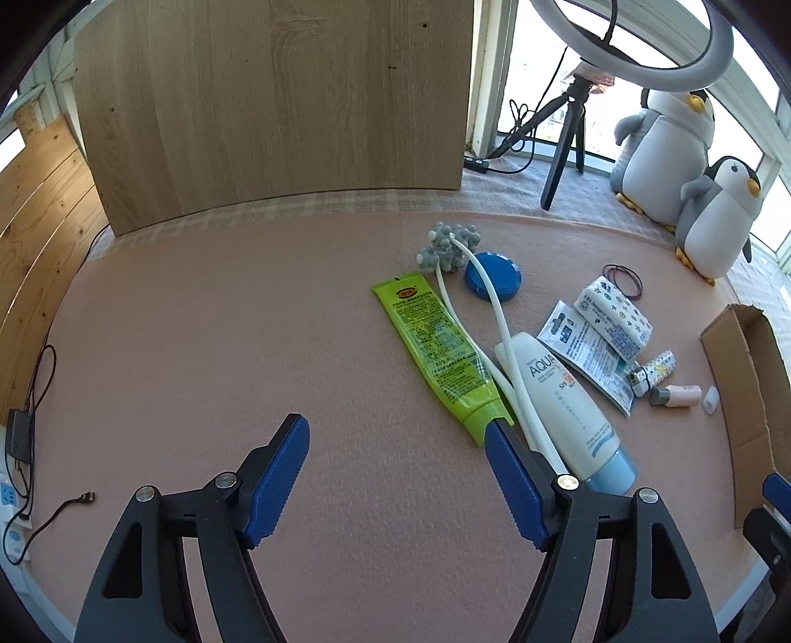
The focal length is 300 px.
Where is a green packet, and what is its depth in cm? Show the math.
Position in the image: (446, 358)
Edges: (420, 369), (469, 341)
Apparent span = sqrt((469 - 420)**2 + (369 - 341)**2) = 56 px
True span ~ 4.0 cm
Depth = focal length * true span / apparent span = 300 * 4.0 / 56 = 21.4 cm
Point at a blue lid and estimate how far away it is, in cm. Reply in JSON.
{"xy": [616, 476], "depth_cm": 14.6}
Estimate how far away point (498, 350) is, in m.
0.21
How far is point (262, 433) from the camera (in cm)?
18.6
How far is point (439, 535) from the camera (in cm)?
15.5
